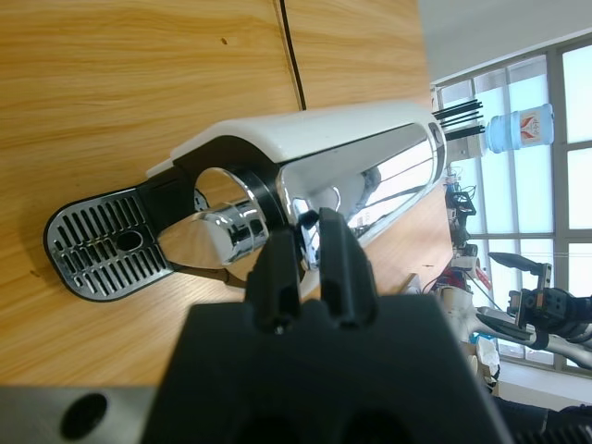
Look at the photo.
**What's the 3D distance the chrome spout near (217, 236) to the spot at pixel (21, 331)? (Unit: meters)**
Somewhere around 0.208 meters.

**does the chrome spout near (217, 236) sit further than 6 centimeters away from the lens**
yes

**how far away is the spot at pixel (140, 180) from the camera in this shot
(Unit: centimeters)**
26.7 centimeters or so.

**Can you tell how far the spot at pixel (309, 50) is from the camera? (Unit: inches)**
Estimated at 17.2 inches.

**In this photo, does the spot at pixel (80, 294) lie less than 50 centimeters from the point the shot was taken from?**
yes

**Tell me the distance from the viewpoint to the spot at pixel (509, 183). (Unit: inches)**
Depth: 93.7 inches.

